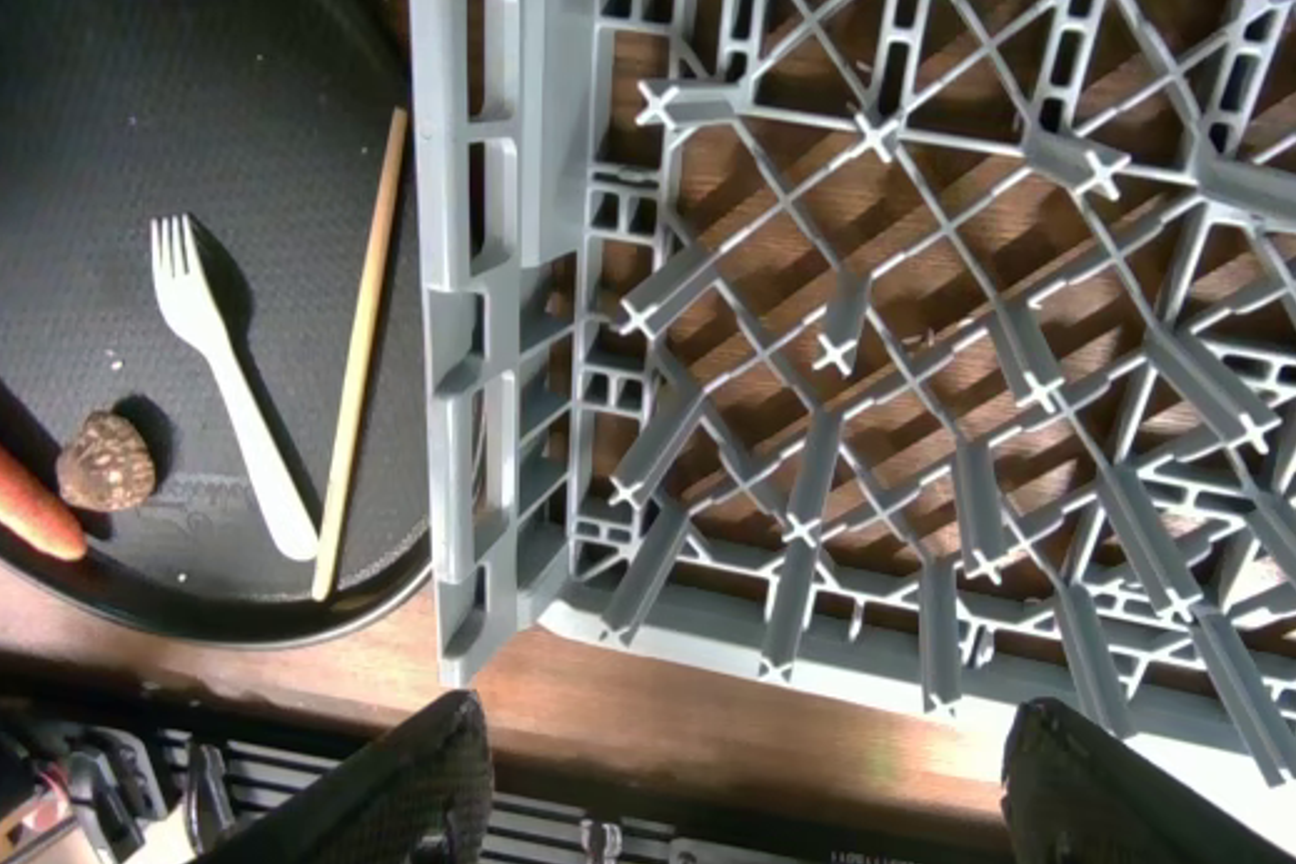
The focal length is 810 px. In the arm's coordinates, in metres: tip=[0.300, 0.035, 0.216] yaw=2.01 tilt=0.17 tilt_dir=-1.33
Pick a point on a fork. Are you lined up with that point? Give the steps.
Fork: at (188, 305)
Where the gripper would land: (840, 363)
Error right in the picture ~ -0.283 m
Error up in the picture ~ -0.012 m, ignoring height (the point only appears above the landing spot because of the viewpoint)
Picture right, in the arm's axes = (cos(yaw), sin(yaw)) = (cos(2.01), sin(2.01)) = (-0.425, 0.905)
Picture up, in the arm's axes = (-sin(yaw), cos(yaw)) = (-0.905, -0.425)
Move = error right * picture right + error up * picture up = -0.283 * (-0.425, 0.905) + (-0.012) * (-0.905, -0.425) = (0.131, -0.251) m
Goal = tip + move = (0.300, 0.035) + (0.131, -0.251) = (0.431, -0.216) m
Distance to move = sqrt(0.131**2 + (-0.251)**2) = 0.283 m
Lined up (within 0.02 m)? 0.283 >= 0.02, so no
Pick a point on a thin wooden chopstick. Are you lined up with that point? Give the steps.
Thin wooden chopstick: at (365, 325)
Where the gripper would land: (840, 363)
Error right in the picture ~ -0.200 m
Error up in the picture ~ -0.017 m, ignoring height (the point only appears above the landing spot because of the viewpoint)
Picture right, in the arm's axes = (cos(yaw), sin(yaw)) = (cos(2.01), sin(2.01)) = (-0.425, 0.905)
Picture up, in the arm's axes = (-sin(yaw), cos(yaw)) = (-0.905, -0.425)
Move = error right * picture right + error up * picture up = -0.200 * (-0.425, 0.905) + (-0.017) * (-0.905, -0.425) = (0.100, -0.174) m
Goal = tip + move = (0.300, 0.035) + (0.100, -0.174) = (0.400, -0.139) m
Distance to move = sqrt(0.100**2 + (-0.174)**2) = 0.201 m
Lined up (within 0.02 m)? 0.201 >= 0.02, so no
